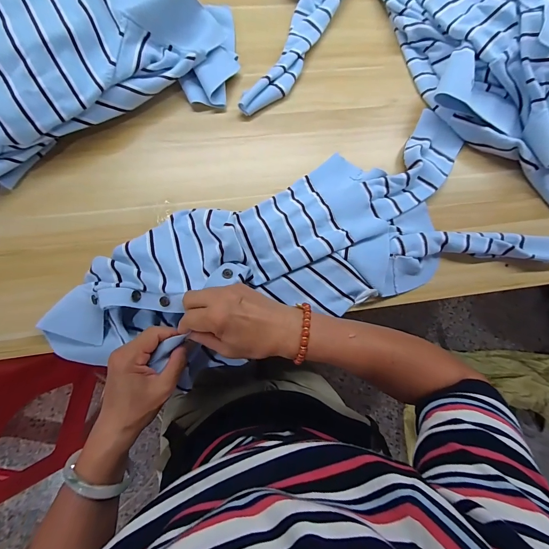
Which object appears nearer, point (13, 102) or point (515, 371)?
point (13, 102)

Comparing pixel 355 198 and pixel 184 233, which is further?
pixel 355 198

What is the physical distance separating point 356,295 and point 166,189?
33.4cm

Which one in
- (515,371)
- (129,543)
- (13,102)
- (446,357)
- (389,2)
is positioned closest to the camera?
(129,543)

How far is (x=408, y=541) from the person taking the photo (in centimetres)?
20.1

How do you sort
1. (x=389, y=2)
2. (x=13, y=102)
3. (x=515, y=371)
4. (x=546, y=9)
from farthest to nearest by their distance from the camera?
(x=515, y=371)
(x=389, y=2)
(x=546, y=9)
(x=13, y=102)

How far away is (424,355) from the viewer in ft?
1.03

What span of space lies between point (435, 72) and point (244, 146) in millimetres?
366

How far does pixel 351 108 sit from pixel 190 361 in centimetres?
46.4

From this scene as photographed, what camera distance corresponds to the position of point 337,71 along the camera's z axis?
508 millimetres

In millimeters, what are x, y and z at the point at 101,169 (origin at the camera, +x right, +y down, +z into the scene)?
(-272, -164, 470)

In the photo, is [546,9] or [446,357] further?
[546,9]

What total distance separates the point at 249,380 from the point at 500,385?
106.9 cm

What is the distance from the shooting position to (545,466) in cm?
93.4

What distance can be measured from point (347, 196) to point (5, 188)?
503 mm

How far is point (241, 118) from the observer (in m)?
0.49

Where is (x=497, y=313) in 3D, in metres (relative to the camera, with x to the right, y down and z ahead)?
(0.939, 0.166, 1.278)

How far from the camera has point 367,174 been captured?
479mm

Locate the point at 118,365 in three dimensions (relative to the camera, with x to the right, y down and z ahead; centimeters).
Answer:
(-16.0, 9.3, 30.9)

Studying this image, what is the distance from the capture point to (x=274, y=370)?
568 millimetres

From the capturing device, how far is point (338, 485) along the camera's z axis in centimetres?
25.0

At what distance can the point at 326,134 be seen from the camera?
493 millimetres

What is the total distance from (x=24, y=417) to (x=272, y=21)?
132.6 cm
